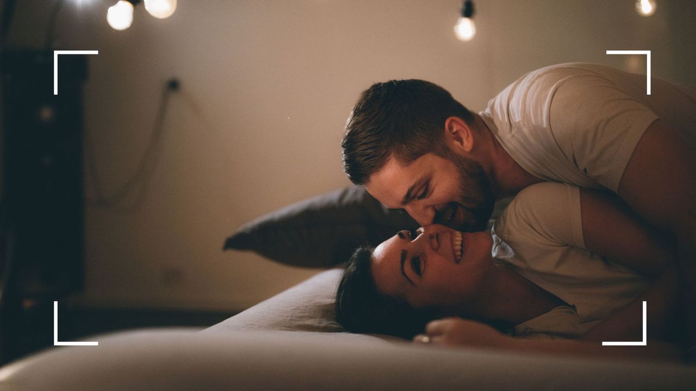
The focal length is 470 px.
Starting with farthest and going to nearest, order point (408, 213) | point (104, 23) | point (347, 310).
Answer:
point (104, 23) → point (408, 213) → point (347, 310)

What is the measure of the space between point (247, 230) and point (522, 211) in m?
0.84

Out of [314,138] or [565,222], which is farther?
[314,138]

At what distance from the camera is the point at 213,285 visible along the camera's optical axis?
6.88ft

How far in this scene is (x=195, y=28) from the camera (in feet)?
6.93

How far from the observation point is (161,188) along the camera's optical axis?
2.19 meters

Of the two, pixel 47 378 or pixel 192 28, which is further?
pixel 192 28

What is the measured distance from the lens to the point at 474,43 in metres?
1.62

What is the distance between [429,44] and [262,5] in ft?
2.44

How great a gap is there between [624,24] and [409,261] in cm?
117

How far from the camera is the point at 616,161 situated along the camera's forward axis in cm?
75

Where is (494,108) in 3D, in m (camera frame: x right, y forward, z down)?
(0.34, 1.09, -0.20)

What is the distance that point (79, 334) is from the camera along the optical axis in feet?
5.98

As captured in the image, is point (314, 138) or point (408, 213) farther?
point (314, 138)

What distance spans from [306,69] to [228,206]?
70 centimetres

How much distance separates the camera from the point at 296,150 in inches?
76.1

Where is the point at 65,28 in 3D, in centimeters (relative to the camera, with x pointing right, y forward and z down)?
(-135, 224, -80)

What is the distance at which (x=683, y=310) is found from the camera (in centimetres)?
66

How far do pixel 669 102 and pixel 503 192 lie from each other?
37 cm

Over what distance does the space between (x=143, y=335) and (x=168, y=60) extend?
82.0 inches

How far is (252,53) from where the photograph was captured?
6.63ft

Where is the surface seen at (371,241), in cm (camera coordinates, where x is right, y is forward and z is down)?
(6, 131, 13)

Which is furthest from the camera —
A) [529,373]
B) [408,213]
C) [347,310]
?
[408,213]
